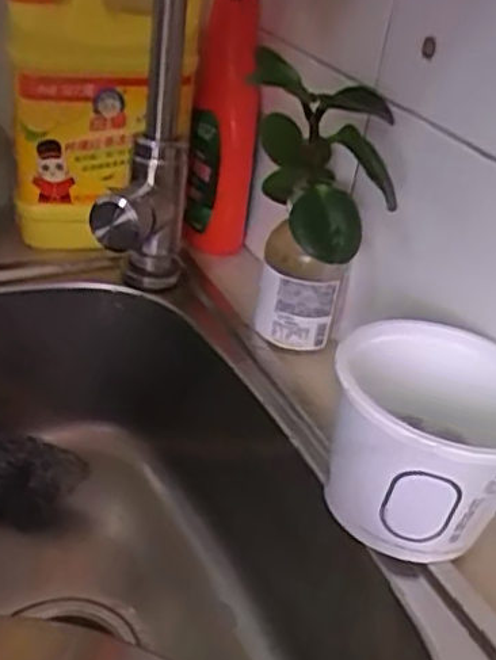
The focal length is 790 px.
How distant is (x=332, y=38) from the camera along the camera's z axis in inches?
20.57

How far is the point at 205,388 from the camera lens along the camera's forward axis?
0.597 m

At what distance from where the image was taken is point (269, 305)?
0.555m

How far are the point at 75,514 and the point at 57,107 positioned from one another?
32.6cm

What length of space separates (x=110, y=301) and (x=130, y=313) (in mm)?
21

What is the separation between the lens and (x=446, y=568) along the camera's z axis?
406 millimetres

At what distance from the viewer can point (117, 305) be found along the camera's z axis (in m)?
0.626

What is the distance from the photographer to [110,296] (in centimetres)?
61.9

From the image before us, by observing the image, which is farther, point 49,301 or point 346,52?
point 49,301

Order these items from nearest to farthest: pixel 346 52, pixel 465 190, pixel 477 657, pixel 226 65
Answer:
pixel 477 657
pixel 465 190
pixel 346 52
pixel 226 65

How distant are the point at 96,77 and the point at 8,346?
0.247 meters

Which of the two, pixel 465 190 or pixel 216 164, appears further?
pixel 216 164

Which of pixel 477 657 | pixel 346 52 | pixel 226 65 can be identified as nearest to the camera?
pixel 477 657

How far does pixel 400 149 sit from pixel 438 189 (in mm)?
33

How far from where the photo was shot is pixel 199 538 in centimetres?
60.0

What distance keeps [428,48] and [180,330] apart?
25.8cm

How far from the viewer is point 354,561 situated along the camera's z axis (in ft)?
1.568

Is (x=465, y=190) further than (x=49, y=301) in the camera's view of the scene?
No

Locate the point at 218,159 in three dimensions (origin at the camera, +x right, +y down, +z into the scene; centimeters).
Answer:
(-2.4, -13.9, 65.0)

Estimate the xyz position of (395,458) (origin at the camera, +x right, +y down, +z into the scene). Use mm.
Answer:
(69, 61, 370)

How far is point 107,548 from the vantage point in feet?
2.069

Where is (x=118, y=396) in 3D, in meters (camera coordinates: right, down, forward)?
(-0.113, 0.058, 0.677)

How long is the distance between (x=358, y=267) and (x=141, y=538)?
0.279m
